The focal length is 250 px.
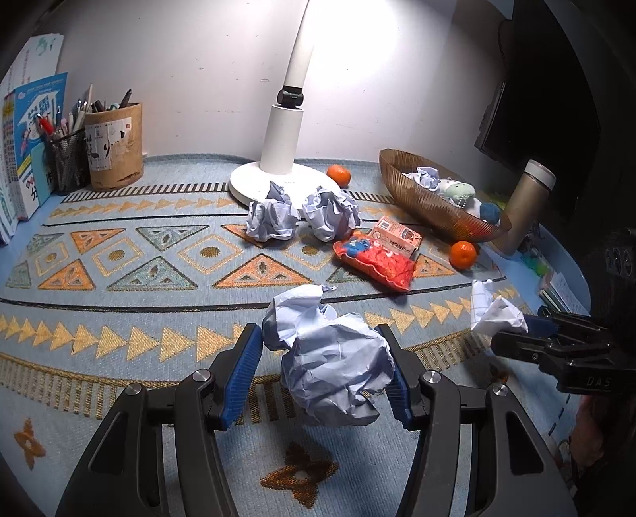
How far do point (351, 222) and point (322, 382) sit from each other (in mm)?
194

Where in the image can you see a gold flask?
(527, 207)

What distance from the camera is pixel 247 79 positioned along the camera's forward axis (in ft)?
0.952

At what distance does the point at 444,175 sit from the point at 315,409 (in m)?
0.542

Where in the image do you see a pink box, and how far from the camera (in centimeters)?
[398,239], 27.6 centimeters

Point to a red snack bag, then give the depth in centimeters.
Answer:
(378, 261), 23.2 centimeters

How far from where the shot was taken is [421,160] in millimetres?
468

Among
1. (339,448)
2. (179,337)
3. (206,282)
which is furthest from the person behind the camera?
(206,282)

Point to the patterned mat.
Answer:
(119, 286)

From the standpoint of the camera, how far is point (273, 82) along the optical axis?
1.000 ft

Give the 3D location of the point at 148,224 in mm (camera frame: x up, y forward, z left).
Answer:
(45, 223, 185)

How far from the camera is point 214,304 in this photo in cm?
17.7

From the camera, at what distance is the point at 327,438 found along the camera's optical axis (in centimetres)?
12.2

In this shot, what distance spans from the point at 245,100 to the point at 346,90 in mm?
171

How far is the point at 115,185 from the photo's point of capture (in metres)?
0.253

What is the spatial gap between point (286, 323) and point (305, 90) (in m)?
0.384

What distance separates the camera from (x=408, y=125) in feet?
1.341

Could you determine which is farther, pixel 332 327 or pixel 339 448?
pixel 339 448

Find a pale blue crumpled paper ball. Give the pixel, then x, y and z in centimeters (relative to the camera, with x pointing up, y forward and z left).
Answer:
(330,358), at (-3.6, 9.0, -0.6)

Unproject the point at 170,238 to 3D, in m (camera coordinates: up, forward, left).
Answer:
(0.027, 0.216, 0.147)

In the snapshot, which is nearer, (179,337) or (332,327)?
(332,327)

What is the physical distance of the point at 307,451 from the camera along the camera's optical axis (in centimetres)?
11.3
